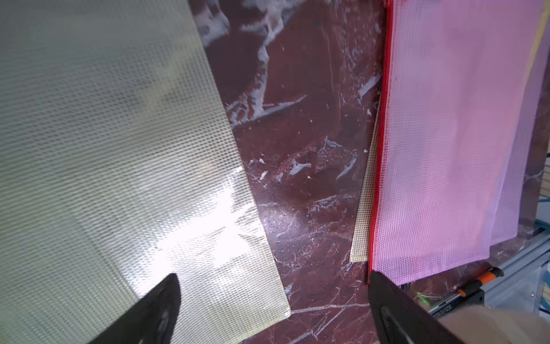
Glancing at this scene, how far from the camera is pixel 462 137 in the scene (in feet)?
0.84

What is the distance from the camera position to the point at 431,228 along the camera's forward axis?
27.9cm

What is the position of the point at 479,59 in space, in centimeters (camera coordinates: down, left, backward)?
(-12.9, -25.4, -23.6)

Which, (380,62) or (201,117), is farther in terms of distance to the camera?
(380,62)

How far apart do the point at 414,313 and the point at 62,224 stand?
0.23m

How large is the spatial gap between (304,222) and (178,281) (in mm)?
149

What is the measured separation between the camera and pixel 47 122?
0.453 feet

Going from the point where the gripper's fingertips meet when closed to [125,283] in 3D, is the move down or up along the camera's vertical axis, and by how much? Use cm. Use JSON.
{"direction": "down", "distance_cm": 4.6}

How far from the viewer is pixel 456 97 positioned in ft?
0.78

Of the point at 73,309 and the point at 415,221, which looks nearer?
the point at 73,309

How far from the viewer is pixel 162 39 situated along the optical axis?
0.15m

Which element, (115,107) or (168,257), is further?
(168,257)

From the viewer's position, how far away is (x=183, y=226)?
181 millimetres

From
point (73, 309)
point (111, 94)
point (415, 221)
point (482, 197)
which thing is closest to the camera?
point (111, 94)

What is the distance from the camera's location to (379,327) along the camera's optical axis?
0.09 meters

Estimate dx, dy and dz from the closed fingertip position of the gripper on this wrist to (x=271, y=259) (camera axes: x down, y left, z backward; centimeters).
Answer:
(4.3, 0.3, -12.1)

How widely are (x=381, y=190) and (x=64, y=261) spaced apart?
32.1cm

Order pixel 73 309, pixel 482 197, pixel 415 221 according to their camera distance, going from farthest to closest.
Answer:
pixel 482 197 → pixel 415 221 → pixel 73 309

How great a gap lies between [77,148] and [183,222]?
9.6 centimetres

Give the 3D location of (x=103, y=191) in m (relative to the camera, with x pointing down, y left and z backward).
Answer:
(0.016, 0.139, -0.157)

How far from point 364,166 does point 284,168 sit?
10.0 centimetres

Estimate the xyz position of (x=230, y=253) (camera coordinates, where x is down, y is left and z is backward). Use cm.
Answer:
(8.0, 4.5, -20.0)

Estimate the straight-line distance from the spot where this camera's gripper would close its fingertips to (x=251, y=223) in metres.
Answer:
0.11

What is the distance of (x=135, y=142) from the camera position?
0.510 ft

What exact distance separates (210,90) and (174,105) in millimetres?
31

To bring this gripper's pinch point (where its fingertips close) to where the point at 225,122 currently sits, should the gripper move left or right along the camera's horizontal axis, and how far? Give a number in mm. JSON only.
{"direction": "left", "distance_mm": 44}

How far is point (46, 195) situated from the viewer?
0.15m
